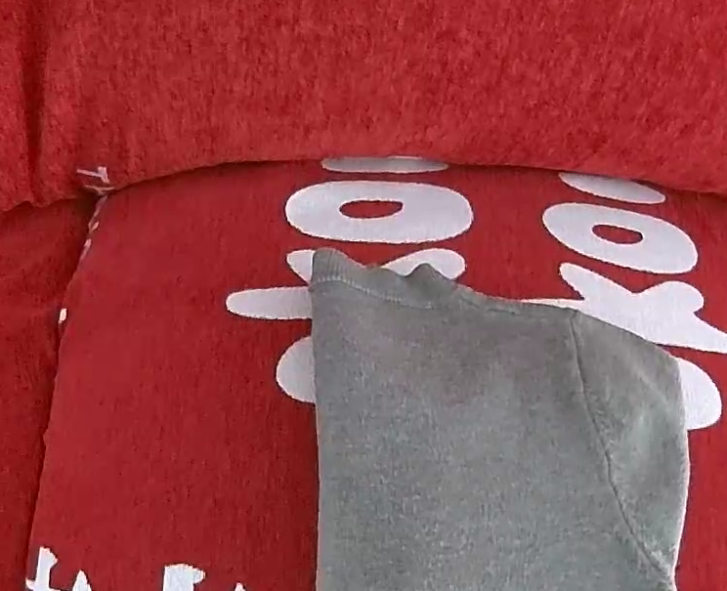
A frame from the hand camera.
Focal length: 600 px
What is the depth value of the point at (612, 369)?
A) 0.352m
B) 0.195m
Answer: A)
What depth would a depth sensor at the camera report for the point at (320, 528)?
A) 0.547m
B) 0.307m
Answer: B)
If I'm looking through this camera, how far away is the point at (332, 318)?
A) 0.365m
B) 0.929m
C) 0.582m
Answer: A)
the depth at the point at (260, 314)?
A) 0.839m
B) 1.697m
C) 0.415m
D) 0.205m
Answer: C)
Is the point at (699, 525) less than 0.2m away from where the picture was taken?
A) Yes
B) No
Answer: B)
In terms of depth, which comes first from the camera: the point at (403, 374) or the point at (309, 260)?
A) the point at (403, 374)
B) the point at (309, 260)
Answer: A)
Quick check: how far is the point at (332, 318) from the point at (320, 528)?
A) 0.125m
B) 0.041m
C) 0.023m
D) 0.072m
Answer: A)
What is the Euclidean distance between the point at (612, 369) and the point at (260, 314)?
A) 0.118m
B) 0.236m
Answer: B)
